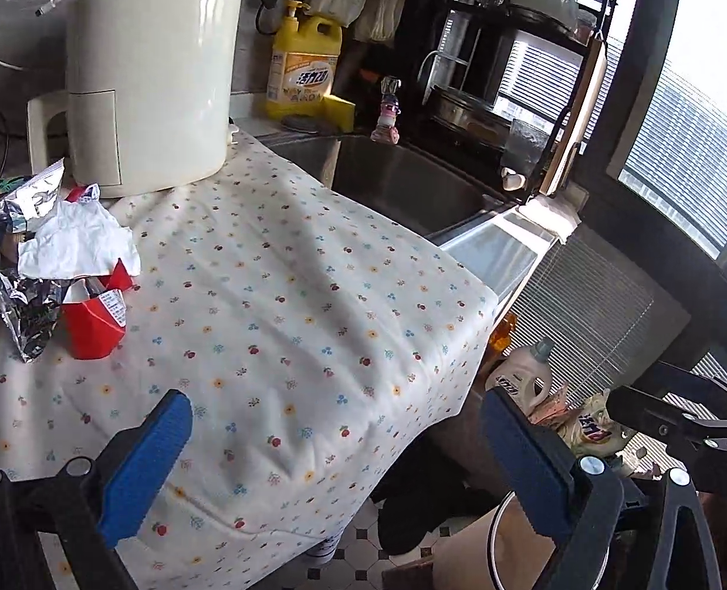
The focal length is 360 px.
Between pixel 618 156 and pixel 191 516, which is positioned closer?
pixel 191 516

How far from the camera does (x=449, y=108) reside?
1.986ft

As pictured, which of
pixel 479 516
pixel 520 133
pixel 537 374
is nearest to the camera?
pixel 520 133

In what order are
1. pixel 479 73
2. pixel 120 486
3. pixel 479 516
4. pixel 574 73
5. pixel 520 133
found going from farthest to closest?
pixel 479 516
pixel 479 73
pixel 574 73
pixel 520 133
pixel 120 486

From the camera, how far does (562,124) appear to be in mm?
479

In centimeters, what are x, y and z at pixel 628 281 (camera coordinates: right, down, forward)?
(63.4, -3.0, 68.7)

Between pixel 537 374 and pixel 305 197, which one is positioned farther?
pixel 537 374

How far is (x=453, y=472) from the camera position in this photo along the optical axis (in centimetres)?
114.7

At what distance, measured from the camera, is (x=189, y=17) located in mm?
241

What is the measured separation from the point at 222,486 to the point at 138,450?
0.395 feet

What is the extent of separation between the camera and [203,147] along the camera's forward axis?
0.364 metres

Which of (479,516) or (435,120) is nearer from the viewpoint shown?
(435,120)

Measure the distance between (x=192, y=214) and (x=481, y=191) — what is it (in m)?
0.473

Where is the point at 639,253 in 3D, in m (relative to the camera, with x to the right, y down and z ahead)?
(0.634, -0.092, 0.641)

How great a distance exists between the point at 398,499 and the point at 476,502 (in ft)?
0.977

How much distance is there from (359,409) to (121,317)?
0.182 m

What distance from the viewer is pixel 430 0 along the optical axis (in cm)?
57.6

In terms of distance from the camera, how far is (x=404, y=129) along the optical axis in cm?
68.3

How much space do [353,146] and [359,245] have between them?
0.395 m

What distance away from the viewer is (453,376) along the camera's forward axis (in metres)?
0.370

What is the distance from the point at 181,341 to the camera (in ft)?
0.762

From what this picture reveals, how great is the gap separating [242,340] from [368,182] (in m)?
0.535

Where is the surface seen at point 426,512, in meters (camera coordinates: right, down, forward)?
(0.220, 0.713, 1.021)
